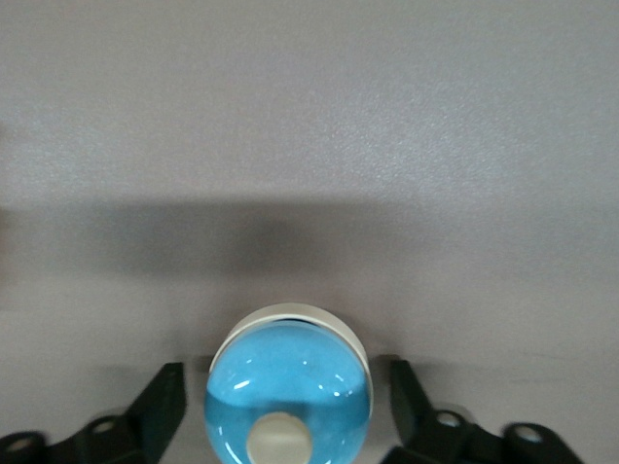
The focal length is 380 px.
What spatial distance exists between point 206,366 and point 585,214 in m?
0.159

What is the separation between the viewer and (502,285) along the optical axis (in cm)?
14.4

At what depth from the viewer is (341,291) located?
0.147 meters

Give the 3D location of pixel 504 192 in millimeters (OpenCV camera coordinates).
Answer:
(73, -15, 140)

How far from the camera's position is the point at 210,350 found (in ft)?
0.501

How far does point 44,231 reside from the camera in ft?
0.495

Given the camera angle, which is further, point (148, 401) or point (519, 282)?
point (519, 282)

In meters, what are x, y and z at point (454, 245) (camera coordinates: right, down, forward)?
(0.055, 0.005, 0.143)

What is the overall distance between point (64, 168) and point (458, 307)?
0.538 ft

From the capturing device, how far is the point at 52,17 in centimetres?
14.2

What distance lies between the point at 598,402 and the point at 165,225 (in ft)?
0.605

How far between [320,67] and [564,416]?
167mm

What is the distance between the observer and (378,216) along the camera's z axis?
0.144 meters

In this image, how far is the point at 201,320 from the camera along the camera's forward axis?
15.2cm

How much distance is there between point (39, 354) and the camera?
15.6 cm

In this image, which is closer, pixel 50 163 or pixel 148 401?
pixel 148 401

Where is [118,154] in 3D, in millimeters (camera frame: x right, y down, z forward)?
(-74, -30, 146)

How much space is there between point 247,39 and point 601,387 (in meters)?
0.192

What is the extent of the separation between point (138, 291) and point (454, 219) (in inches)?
5.01

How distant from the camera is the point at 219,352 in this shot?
146 millimetres
